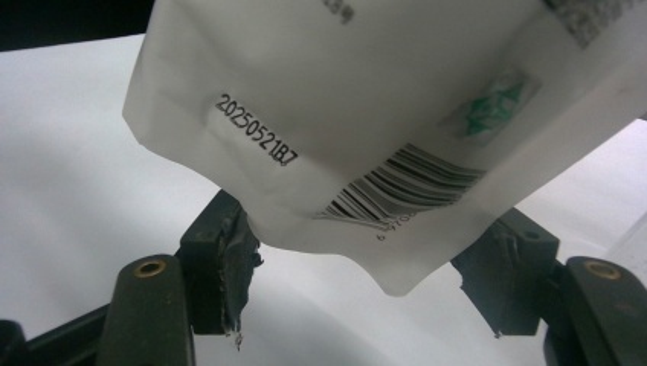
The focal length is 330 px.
* **farther from camera (the surface at <86, 69> vs the surface at <528, 321>):** the surface at <86, 69>
* **farthest of the surface at <122, 244> and the surface at <348, 336>:** the surface at <122, 244>
* **depth at the surface at <403, 255>:** 7.8 centimetres
